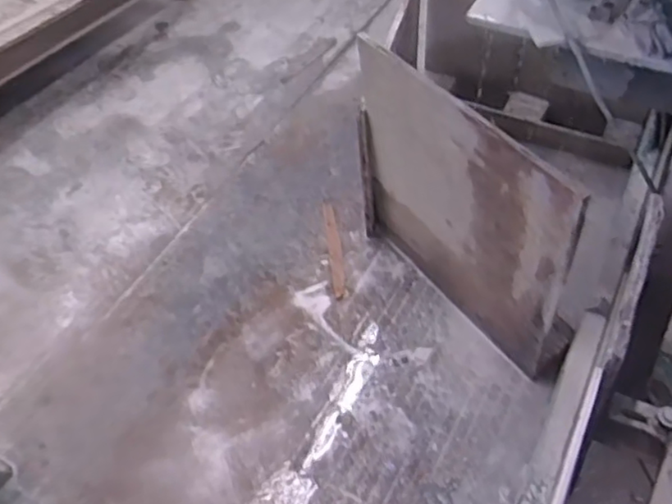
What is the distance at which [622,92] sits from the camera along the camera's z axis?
1.113 m

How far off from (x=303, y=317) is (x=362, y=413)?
0.285 metres

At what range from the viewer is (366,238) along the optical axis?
1.668 m

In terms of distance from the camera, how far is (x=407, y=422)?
1.350 m

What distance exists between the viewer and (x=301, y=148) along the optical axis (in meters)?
1.874

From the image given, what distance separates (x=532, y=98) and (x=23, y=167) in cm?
144.3

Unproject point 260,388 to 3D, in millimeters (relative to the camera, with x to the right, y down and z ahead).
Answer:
(-165, 300, 1427)

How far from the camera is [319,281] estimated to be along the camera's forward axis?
5.215ft

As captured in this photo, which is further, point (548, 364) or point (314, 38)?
point (314, 38)

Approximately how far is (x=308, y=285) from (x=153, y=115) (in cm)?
79.1

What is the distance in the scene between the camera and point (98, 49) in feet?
7.175

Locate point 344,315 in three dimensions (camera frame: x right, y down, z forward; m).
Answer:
(0.020, 0.151, 1.527)

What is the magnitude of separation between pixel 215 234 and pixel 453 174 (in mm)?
743

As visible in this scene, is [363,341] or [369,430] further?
[363,341]

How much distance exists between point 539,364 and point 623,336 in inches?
22.38

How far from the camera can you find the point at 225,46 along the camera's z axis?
2.161 m

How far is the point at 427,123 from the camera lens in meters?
1.150

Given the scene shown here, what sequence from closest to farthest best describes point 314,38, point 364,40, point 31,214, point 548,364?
point 364,40
point 548,364
point 31,214
point 314,38

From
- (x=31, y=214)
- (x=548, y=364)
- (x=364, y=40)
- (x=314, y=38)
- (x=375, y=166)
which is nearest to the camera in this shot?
(x=364, y=40)

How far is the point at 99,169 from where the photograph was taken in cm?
185.6

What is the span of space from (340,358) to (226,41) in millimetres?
1240

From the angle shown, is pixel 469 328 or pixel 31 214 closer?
pixel 469 328

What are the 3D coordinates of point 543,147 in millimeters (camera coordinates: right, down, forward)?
(585, -295, 1778)
